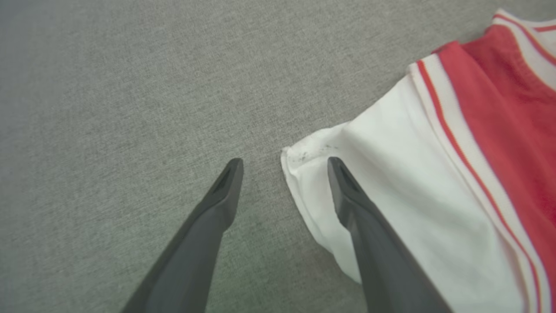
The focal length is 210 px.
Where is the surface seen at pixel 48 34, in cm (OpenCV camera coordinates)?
(-18.0, -9.0, 15.5)

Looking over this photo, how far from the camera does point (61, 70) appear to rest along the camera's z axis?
0.463ft

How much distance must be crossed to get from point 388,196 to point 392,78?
69 millimetres

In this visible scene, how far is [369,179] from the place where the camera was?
107 millimetres

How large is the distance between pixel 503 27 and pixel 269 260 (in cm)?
17.3

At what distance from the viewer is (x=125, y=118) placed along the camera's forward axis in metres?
0.12

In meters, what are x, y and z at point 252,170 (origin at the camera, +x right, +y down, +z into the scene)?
(-0.013, 0.011, 0.112)

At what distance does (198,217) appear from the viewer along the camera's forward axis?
74mm

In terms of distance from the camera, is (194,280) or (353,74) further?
(353,74)

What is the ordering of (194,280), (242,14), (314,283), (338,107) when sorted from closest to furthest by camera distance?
(194,280) → (314,283) → (338,107) → (242,14)

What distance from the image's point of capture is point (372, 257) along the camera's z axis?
63mm

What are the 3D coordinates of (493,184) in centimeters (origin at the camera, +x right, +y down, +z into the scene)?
(10.4, 1.7, 9.7)

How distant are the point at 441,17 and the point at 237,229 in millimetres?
183

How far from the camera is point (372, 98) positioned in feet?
0.40

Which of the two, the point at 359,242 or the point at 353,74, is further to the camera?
the point at 353,74

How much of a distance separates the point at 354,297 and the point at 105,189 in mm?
139

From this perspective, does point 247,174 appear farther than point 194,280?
Yes

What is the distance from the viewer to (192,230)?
6.9 centimetres

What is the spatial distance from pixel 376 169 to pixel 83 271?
6.28 inches

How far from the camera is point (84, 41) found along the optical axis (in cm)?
14.8

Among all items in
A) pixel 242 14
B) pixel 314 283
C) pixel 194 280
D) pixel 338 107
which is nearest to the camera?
pixel 194 280

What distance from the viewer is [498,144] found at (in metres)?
0.10

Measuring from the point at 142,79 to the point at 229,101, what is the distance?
0.06 meters
